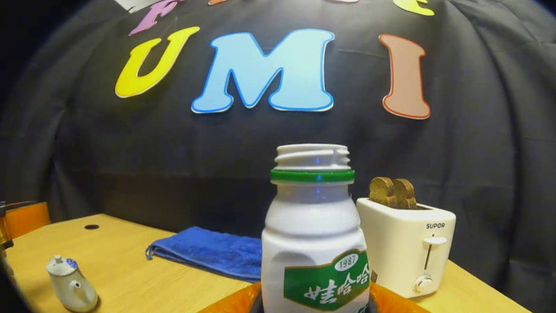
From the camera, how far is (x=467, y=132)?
0.385 metres

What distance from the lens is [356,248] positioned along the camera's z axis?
0.066 meters

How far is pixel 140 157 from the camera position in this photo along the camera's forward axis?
1.645ft

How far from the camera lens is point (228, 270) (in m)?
0.303

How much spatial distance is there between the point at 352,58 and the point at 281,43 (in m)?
0.174

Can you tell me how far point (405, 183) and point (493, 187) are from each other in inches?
11.64

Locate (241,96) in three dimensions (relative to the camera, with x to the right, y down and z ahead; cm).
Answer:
(-8.1, -14.8, 45.4)

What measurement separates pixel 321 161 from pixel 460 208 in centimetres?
51.9

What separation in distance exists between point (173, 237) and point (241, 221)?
0.157m

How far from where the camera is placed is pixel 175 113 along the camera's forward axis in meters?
0.482

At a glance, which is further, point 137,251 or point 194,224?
point 194,224

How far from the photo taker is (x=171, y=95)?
19.24 inches

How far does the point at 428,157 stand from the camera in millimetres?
420

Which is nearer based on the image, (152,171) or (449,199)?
(449,199)

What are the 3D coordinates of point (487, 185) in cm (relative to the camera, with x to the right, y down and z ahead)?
(48.1, 5.1, 32.3)

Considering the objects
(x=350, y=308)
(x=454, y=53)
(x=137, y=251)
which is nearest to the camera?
(x=350, y=308)

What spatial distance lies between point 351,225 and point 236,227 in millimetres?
438

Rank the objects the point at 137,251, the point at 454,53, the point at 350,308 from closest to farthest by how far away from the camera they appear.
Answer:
1. the point at 350,308
2. the point at 137,251
3. the point at 454,53

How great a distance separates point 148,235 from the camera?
458mm

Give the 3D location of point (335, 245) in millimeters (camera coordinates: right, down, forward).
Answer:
(18, 33, 64)

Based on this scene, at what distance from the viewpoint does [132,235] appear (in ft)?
1.437

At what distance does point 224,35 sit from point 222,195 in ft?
1.553

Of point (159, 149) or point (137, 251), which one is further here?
point (159, 149)
